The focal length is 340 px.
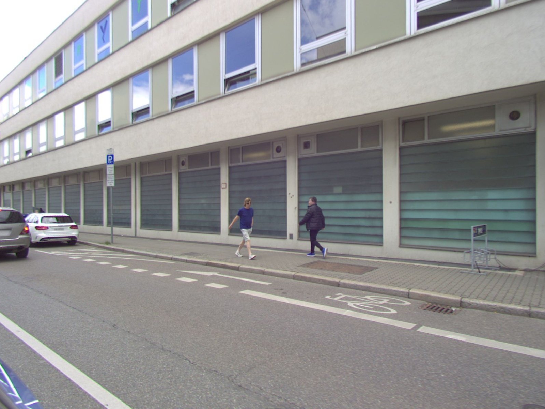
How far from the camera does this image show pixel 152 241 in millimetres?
15628

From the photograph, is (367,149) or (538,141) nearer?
(538,141)

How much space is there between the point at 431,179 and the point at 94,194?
789 inches

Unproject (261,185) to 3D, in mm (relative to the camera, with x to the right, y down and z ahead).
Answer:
(-405, -650, 12328)

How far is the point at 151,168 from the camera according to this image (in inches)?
671

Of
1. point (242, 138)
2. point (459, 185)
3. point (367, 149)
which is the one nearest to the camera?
point (459, 185)

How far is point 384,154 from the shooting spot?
9322 mm

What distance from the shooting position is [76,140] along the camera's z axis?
2203 centimetres

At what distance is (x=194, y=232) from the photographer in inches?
581

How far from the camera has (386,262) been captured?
27.8 ft

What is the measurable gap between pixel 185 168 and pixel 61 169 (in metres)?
12.3

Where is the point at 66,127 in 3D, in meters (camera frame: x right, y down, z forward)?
(-13.52, -4.89, 22.30)

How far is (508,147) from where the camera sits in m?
7.59

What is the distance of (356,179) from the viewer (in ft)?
32.5

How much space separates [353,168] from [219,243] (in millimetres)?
6361

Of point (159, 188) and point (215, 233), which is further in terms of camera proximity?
point (159, 188)

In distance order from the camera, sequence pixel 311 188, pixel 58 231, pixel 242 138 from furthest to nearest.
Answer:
pixel 58 231, pixel 242 138, pixel 311 188

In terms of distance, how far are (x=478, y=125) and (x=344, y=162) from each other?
11.5 feet

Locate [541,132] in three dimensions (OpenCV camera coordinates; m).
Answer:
(5.68, -1.48, 7.16)

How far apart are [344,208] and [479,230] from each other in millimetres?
3525

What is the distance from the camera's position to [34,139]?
86.9 feet

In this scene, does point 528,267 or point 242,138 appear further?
point 242,138

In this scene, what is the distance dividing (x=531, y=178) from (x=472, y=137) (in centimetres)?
149
